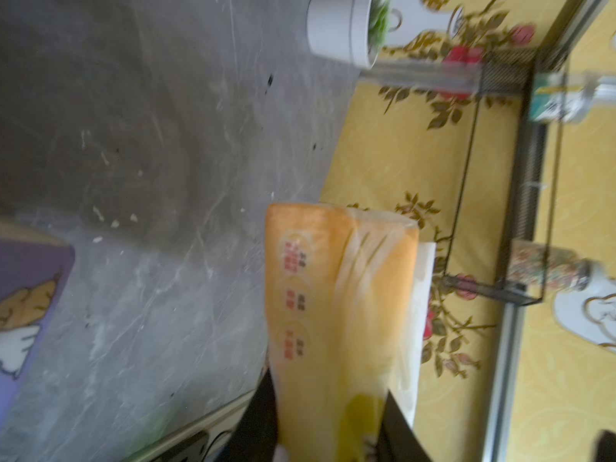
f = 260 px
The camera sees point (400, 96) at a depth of 25.6 in.
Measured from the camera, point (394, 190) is 23.2 in away.
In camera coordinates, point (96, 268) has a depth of 7.1 in.
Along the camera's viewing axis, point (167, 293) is 9.5 in out.
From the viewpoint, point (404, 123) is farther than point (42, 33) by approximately 19.6 in.
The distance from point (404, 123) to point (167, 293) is 24.2 in.
